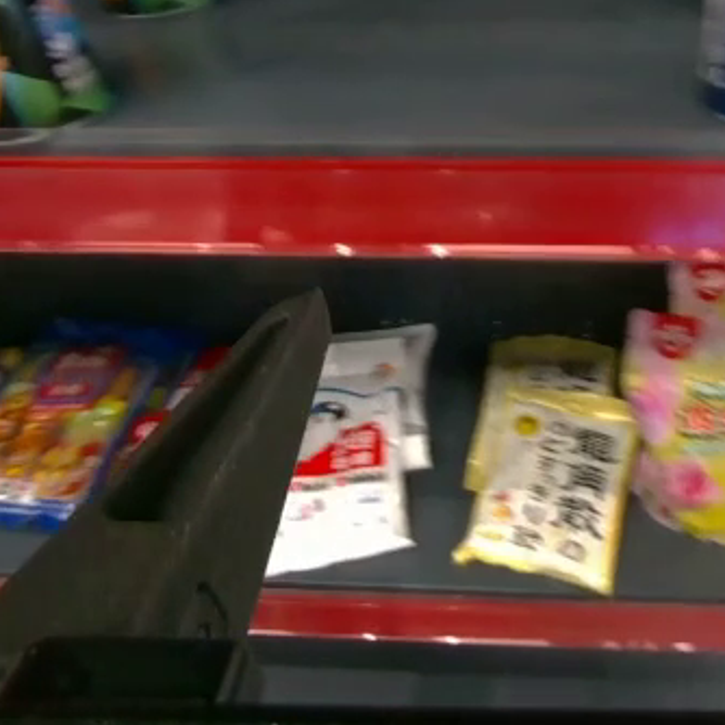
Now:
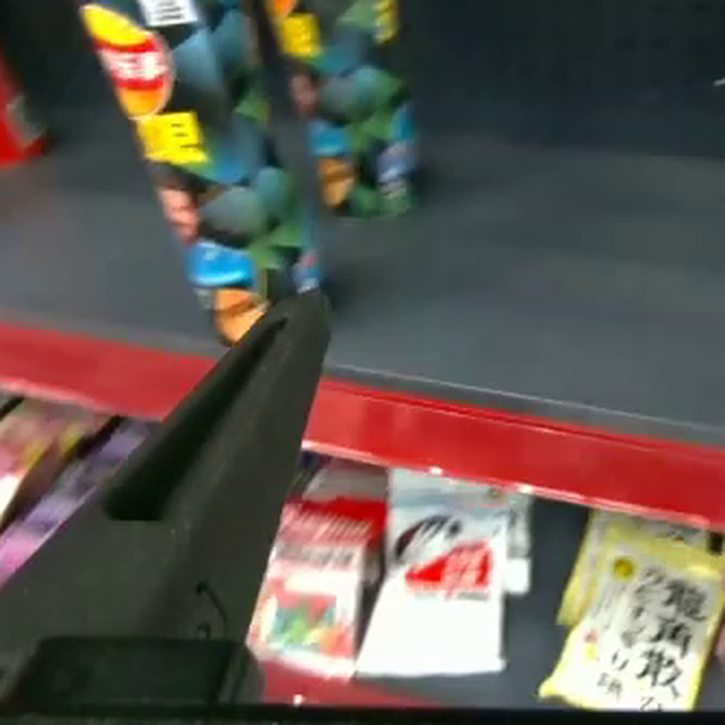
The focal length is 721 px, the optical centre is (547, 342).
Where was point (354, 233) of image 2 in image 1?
[141, 27]
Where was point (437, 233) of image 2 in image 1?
[245, 19]
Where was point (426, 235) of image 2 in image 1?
[232, 22]
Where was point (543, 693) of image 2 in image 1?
[459, 558]
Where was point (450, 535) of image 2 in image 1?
[335, 419]
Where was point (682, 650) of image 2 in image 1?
[598, 492]
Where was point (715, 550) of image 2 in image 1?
[616, 390]
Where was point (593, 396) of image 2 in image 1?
[440, 126]
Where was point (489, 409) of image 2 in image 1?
[316, 156]
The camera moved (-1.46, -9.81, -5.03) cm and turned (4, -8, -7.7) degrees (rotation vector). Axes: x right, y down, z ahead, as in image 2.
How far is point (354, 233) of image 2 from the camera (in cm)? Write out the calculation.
Same point in image 1: (141, 27)
Lens distortion: small
Corrected for the turn = (141, 27) rotated by (-4, 8, 7.7) degrees = (311, 62)
Disparity in y = 62 − 233 = -171 px
Pixels from centre = 62 − 342 = -280 px
Depth = (focal length × move down − pixels from centre × move ahead) / disparity = (721 × (-9.81) − (-280) × (-5.03)) / (-171) = (-7073.01 − 1408.4) / (-171) = -8481.41 / (-171) = 49.6 cm
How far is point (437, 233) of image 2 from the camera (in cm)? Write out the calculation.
Same point in image 1: (245, 19)
Lens distortion: small
Corrected for the turn = (245, 19) rotated by (-4, 8, 7.7) degrees = (403, 62)
Disparity in y = 62 − 233 = -171 px
Pixels from centre = 62 − 342 = -280 px
Depth = (focal length × move down − pixels from centre × move ahead) / disparity = (721 × (-9.81) − (-280) × (-5.03)) / (-171) = (-7073.01 − 1408.4) / (-171) = -8481.41 / (-171) = 49.6 cm
